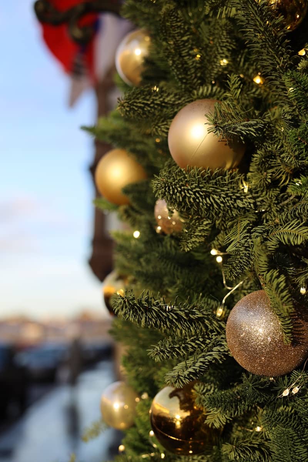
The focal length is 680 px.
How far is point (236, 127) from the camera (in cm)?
64.0
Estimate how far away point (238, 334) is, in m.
0.645
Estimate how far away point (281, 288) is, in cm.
58.4
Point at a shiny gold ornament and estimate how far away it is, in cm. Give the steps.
Location: (200, 141)
Edge pixels: (175, 116), (231, 168)
Size in the image = sqrt((231 - 175)^2 + (168 - 116)^2) = 76 px
Real size: about 7.9 cm
Distance from the camera = focal length * real size / size in the image = 680 * 7.9 / 76 = 70.7 cm
